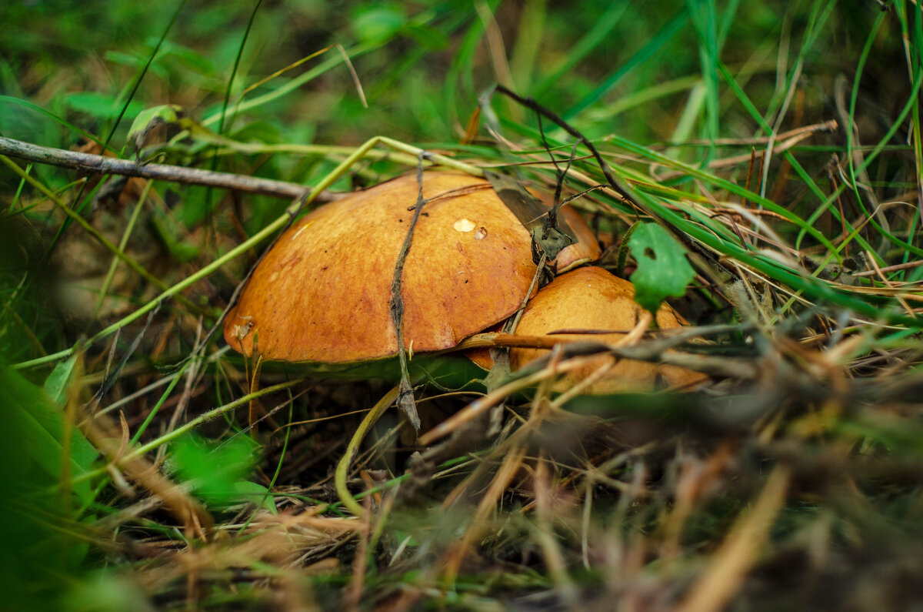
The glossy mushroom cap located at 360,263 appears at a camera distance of 0.145 m.
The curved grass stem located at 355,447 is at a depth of 0.147 m.
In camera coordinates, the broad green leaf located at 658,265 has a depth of 0.124 m.
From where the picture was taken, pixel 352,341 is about 0.137 m away.
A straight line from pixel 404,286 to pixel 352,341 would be 0.017 m long.
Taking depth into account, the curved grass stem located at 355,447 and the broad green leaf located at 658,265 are 0.083 m apart.
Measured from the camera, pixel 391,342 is 0.135 m away.
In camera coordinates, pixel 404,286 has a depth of 0.140 m.
